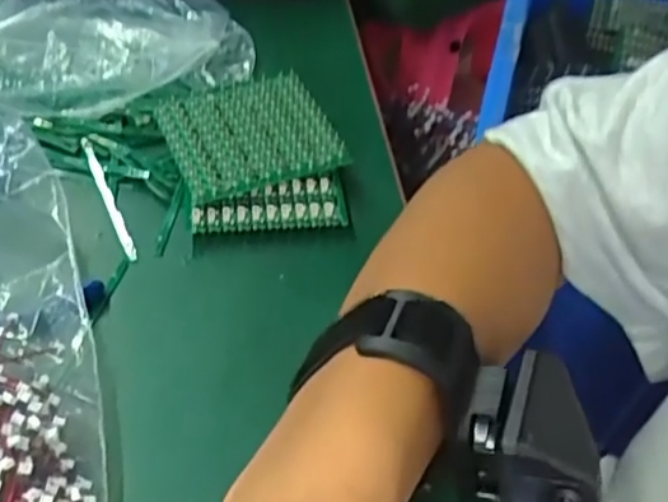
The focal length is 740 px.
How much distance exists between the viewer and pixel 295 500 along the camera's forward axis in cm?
19.1

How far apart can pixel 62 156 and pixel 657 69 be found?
30.7 cm

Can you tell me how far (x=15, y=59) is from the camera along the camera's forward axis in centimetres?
44.7

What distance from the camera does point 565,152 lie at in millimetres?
309

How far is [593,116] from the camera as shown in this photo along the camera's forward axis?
31.4cm

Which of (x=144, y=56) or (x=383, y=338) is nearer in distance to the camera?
(x=383, y=338)

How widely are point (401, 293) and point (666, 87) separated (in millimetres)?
142

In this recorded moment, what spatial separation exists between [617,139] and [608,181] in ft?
0.057

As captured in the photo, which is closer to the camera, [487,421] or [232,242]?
[487,421]

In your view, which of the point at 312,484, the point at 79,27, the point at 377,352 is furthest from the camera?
the point at 79,27

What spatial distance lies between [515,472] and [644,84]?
6.86 inches

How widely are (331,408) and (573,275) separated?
166 mm

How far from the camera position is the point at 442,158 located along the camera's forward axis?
973 mm

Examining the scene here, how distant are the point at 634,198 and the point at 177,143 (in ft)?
0.756

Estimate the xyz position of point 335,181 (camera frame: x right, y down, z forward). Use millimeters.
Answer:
(1, -38, 398)

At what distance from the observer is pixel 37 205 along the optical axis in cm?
35.9

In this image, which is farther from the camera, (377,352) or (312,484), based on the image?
(377,352)

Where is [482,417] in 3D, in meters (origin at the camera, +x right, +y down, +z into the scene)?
(0.047, 0.052, 0.236)

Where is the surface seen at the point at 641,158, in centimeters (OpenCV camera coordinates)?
(12.2, -3.6, 29.1)

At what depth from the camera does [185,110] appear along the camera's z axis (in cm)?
41.4

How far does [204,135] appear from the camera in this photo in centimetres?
40.2

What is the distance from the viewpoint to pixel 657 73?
0.301 metres

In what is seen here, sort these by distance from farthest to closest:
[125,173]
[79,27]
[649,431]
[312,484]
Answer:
[79,27], [125,173], [649,431], [312,484]
